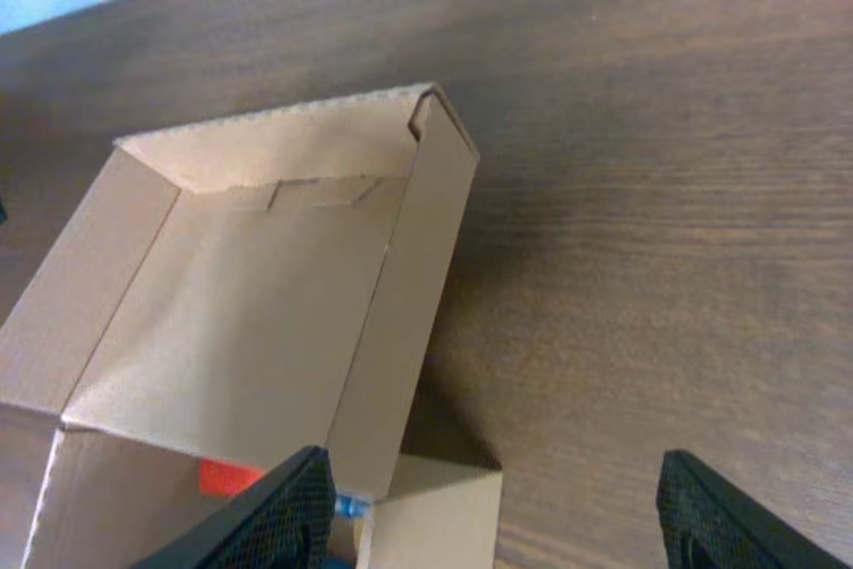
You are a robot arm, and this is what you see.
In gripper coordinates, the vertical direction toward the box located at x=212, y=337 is down.
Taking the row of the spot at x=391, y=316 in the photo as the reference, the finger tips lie below it.
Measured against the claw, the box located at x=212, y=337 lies left.
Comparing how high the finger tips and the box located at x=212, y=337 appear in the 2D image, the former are lower.
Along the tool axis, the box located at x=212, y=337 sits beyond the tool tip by 12.3 cm.
